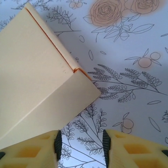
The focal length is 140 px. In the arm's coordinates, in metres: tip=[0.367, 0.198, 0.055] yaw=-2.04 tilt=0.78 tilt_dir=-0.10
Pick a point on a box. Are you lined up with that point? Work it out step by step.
Box: pixel (20, 87)
Where the gripper would land, going straight down: (97, 132)
Offset right in the picture: about -0.056 m
Offset up in the picture: about 0.040 m
Picture right, in the arm's axes = (cos(yaw), sin(yaw)) = (cos(-2.04), sin(-2.04)) = (-0.452, -0.892)
Picture up, in the arm's axes = (-sin(yaw), cos(yaw)) = (0.892, -0.452)
Move = offset right * picture right + offset up * picture up = -0.056 * (-0.452, -0.892) + 0.040 * (0.892, -0.452) = (0.061, 0.032) m
Goal = tip + move = (0.367, 0.198) + (0.061, 0.032) = (0.428, 0.230) m
Length of the move = sqrt(0.061^2 + 0.032^2) = 0.069 m
Lined up (within 0.02 m)? 0.069 >= 0.02, so no
